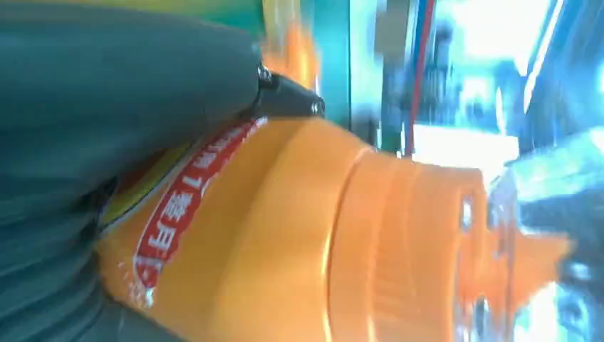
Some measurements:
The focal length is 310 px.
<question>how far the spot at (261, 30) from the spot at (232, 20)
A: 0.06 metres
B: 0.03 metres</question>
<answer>A</answer>
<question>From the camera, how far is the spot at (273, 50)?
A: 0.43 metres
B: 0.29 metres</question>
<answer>A</answer>
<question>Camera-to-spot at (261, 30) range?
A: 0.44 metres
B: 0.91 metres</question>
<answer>A</answer>
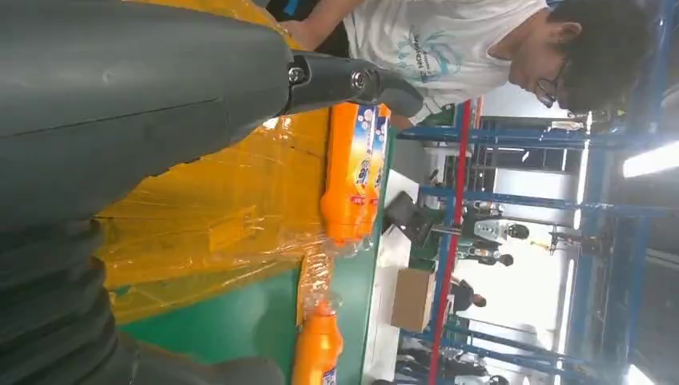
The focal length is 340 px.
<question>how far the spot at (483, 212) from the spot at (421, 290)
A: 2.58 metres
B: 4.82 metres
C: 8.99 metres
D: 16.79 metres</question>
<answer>A</answer>
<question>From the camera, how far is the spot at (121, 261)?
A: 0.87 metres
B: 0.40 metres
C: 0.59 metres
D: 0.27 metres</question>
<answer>D</answer>
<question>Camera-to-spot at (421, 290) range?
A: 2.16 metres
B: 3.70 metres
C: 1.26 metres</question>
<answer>C</answer>
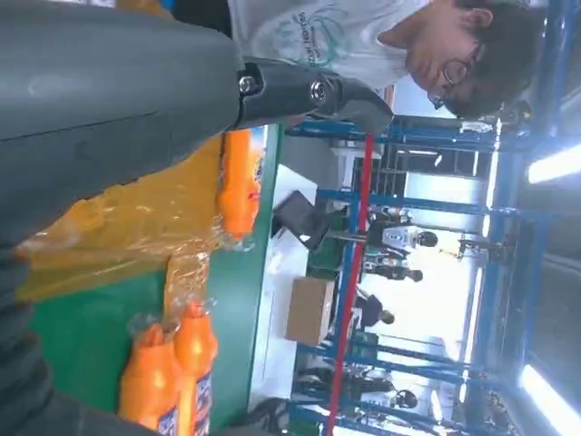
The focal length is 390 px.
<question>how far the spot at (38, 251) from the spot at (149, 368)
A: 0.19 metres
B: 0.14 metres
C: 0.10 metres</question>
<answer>A</answer>
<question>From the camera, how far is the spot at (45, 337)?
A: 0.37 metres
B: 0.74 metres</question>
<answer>A</answer>
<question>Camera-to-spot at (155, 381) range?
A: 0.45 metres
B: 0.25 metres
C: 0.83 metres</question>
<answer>A</answer>
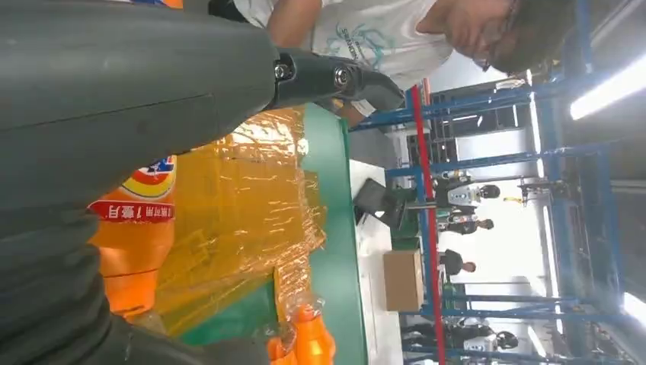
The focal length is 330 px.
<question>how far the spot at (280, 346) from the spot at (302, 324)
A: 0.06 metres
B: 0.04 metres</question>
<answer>A</answer>
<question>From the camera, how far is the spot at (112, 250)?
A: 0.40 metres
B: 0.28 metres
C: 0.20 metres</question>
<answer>C</answer>
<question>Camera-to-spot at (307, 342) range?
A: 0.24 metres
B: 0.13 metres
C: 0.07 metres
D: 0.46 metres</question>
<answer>D</answer>
